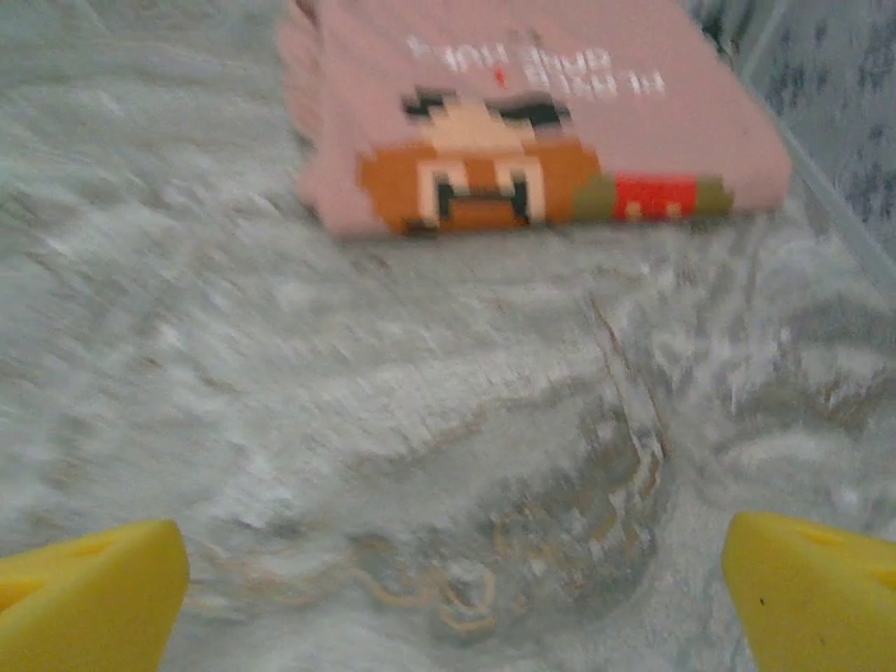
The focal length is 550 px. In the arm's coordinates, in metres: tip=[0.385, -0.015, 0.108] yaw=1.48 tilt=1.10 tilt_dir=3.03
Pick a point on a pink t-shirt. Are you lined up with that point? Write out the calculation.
Pink t-shirt: at (559, 98)
Going straight down, the gripper lands at: (444, 632)
Error right in the picture ≈ 0.058 m
Error up in the picture ≈ 0.233 m
Picture right, in the arm's axes = (cos(yaw), sin(yaw)) = (cos(1.48), sin(1.48)) = (0.091, 0.996)
Picture up, in the arm's axes = (-sin(yaw), cos(yaw)) = (-0.996, 0.091)
Move = error right × picture right + error up × picture up = 0.058 × (0.091, 0.996) + 0.233 × (-0.996, 0.091) = (-0.227, 0.079) m
Target = tip + move = (0.385, -0.015) + (-0.227, 0.079) = (0.158, 0.064) m
Distance to move = √((-0.227)² + 0.079²) = 0.240 m
Lined up (within 0.02 m)? 0.240 ≥ 0.02, so no
